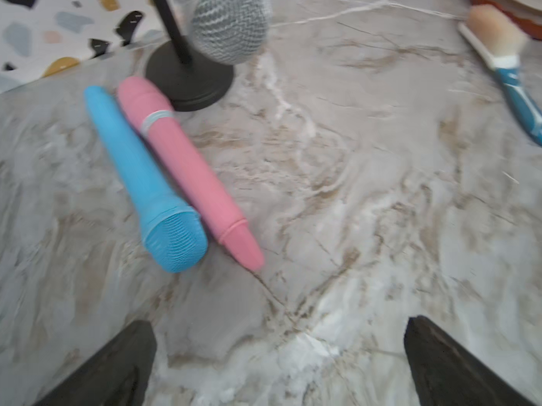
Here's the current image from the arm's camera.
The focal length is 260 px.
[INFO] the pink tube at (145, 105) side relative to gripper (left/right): left
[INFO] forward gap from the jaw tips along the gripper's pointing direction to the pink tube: 20.1 centimeters
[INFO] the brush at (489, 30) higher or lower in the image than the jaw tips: higher
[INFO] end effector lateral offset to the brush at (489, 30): 25.1 centimeters right
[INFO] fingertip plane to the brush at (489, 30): 29.3 centimeters
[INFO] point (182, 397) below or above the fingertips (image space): below
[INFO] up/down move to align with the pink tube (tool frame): 3.8 centimeters up
